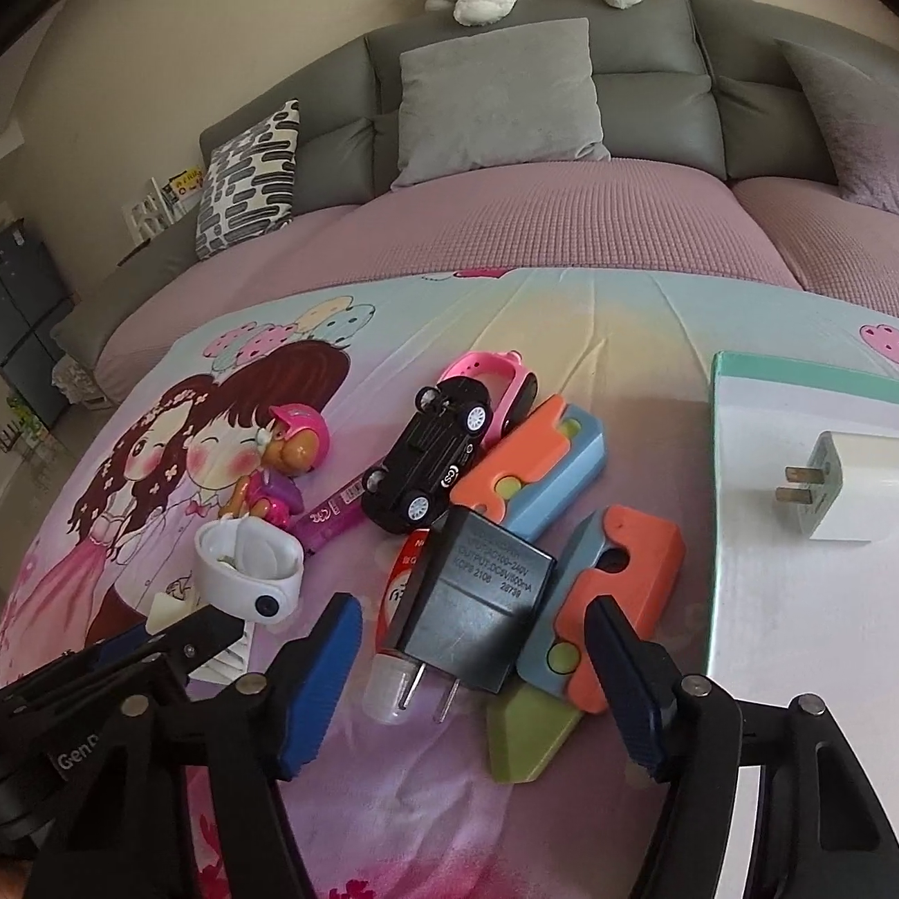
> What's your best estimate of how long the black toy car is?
7.4 centimetres.
